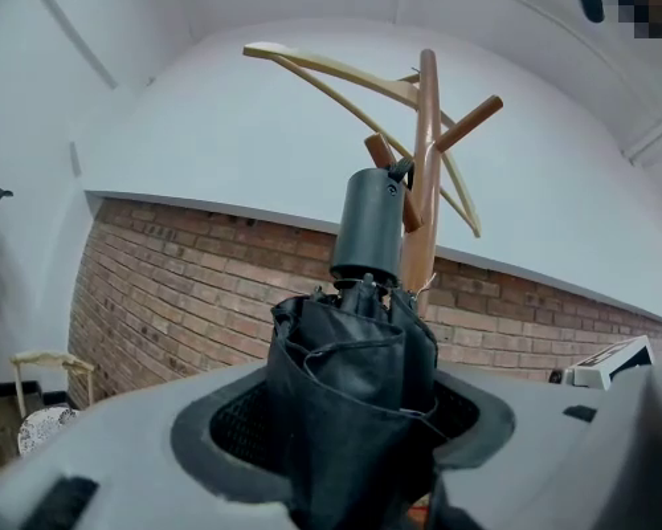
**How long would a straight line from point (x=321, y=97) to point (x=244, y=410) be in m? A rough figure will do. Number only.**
0.90

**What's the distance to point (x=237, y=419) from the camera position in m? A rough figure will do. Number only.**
0.07

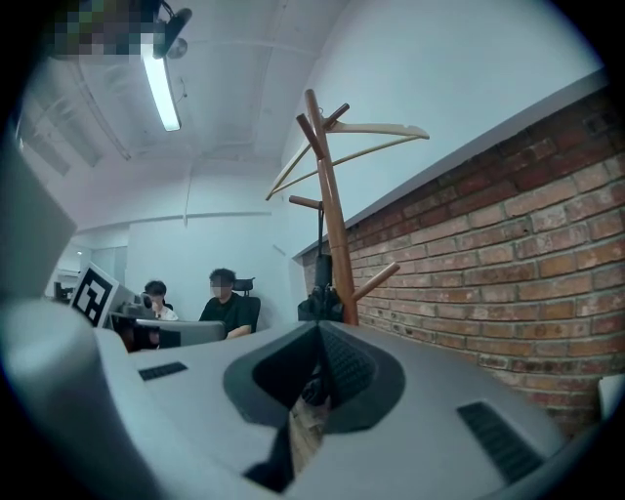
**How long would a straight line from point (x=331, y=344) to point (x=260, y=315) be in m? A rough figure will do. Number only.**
2.02

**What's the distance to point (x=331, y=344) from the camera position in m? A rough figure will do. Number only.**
0.08

